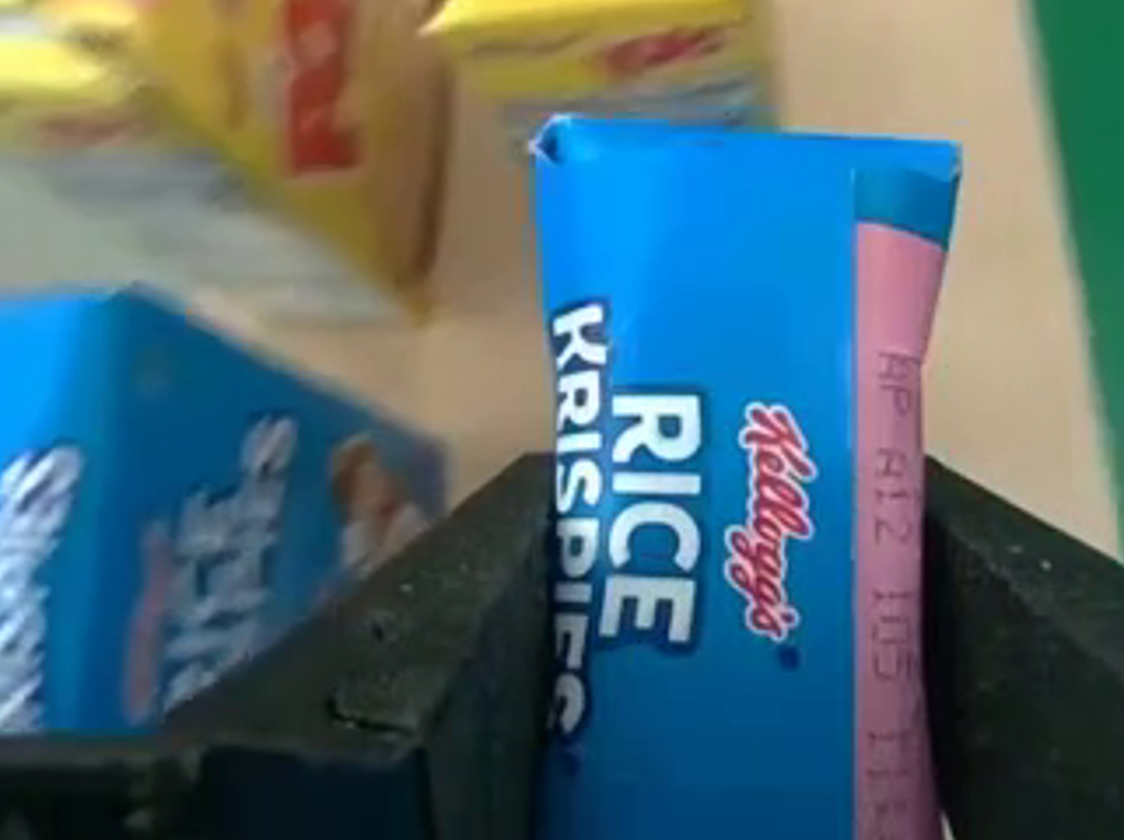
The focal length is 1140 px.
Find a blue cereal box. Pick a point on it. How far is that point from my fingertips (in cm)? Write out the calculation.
Where the fingertips would meet: at (728, 502), depth ≈ 11.0 cm
Blue cereal box: at (740, 243), depth ≈ 8.9 cm
Ahead = object depth - fingertip depth = 8.9 - 11.0 = -2.1 cm
Right of the fingertips ≈ -0.1 cm
Down from the fingertips ≈ -2.4 cm
Straight-line distance = √(ahead² + right² + down²) = √((-2.1)² + (-0.1)² + (-2.4)²) = 3.2 cm
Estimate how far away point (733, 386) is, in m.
0.087
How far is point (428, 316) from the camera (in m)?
0.252
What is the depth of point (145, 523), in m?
0.132
